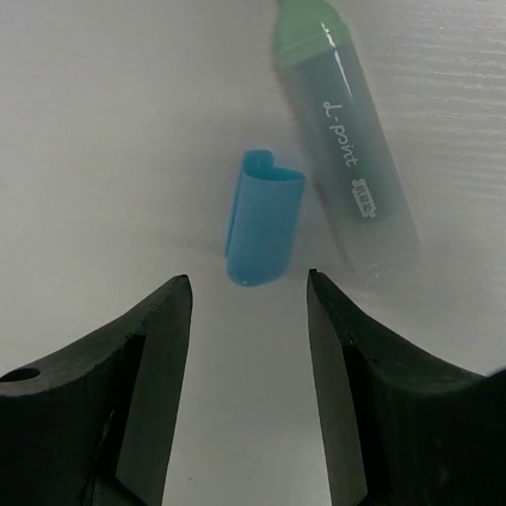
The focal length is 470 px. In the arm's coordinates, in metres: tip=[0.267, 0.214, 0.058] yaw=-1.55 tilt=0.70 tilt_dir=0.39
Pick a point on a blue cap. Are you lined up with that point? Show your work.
Blue cap: pixel (269, 190)
Where the gripper would land, going straight down: (261, 270)
Gap right in the image ≈ 0.004 m
Gap up in the image ≈ 0.028 m
Image right, in the arm's axes = (cos(yaw), sin(yaw)) = (cos(-1.55), sin(-1.55)) = (0.021, -1.000)
Image up, in the arm's axes = (-sin(yaw), cos(yaw)) = (1.000, 0.021)
Move = gap right × image right + gap up × image up = 0.004 × (0.021, -1.000) + 0.028 × (1.000, 0.021) = (0.028, -0.003) m
Target = tip + move = (0.267, 0.214) + (0.028, -0.003) = (0.295, 0.211) m
Length of the move = √(0.028² + (-0.003)²) = 0.028 m
Lined up (within 0.02 m)? 0.028 ≥ 0.02, so no
